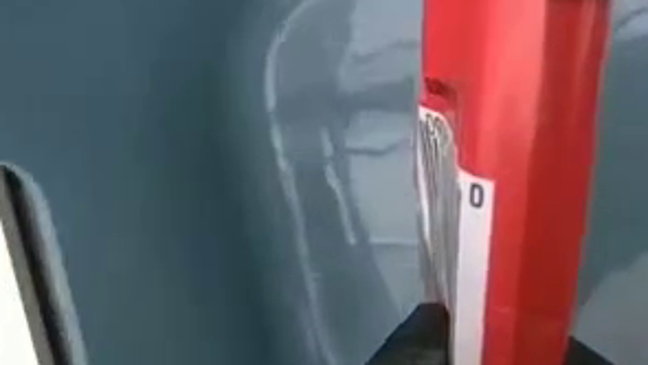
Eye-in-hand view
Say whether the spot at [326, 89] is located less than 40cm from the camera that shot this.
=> Yes.
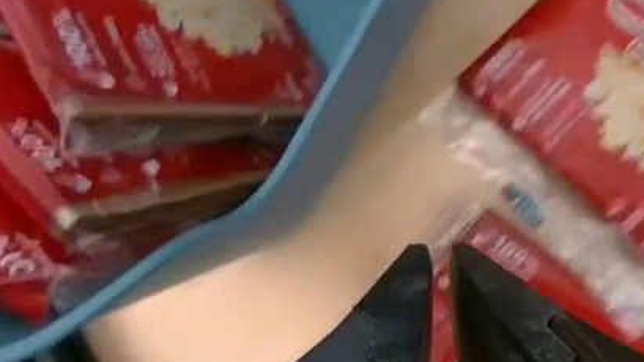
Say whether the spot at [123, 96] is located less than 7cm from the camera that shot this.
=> No.
